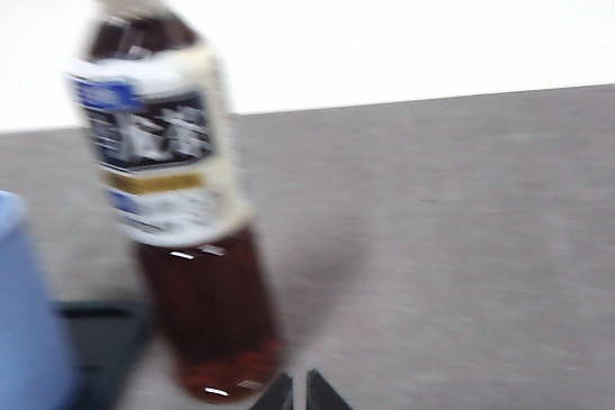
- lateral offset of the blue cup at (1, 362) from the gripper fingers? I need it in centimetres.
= 13.9 left
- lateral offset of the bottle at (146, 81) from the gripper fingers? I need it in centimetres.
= 5.5 left
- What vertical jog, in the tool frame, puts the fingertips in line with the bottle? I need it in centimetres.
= 6.9 up
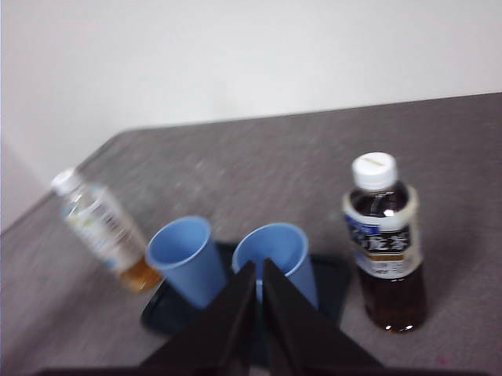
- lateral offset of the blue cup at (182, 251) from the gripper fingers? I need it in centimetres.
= 10.1 left
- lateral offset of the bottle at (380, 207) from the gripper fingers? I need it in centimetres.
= 9.9 right
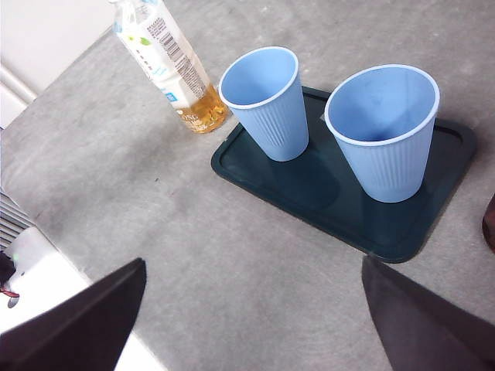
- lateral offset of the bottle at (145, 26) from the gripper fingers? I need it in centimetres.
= 10.9 left
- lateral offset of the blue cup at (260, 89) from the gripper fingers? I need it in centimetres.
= 0.7 right
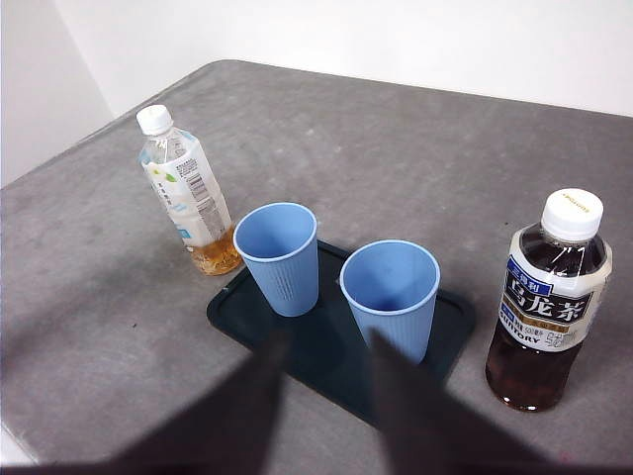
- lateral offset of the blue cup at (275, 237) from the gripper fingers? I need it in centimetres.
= 5.2 left
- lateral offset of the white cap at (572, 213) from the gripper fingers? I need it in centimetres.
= 14.3 right
